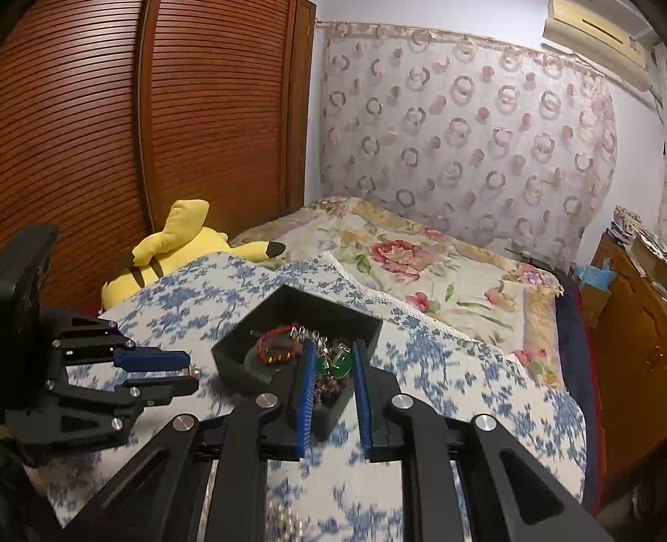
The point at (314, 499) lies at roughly 6.6 in from the camera.
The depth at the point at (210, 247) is 26.3 in.
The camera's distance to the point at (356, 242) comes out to 45.8 in.
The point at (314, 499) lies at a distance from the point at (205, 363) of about 7.6 in.
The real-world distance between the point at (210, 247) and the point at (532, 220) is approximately 78.2 in.
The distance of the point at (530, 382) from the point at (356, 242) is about 37.3 in.
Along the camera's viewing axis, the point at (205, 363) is 11.0 in out.
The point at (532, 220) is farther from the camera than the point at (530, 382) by 50.4 in.
